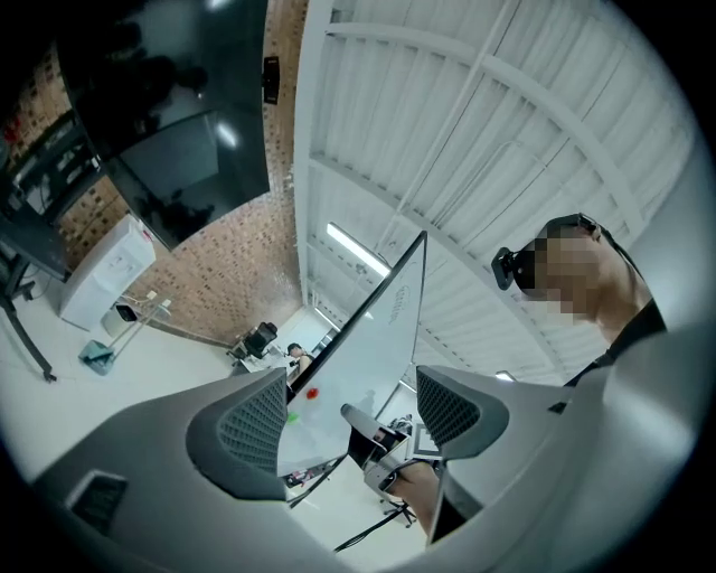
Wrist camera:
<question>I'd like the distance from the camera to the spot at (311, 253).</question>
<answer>3.53 m.</answer>
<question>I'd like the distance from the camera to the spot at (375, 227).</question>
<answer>2.17 m.</answer>
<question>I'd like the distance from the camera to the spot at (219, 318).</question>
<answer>2.36 m.</answer>
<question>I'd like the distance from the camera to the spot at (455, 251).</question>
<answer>1.58 m.</answer>
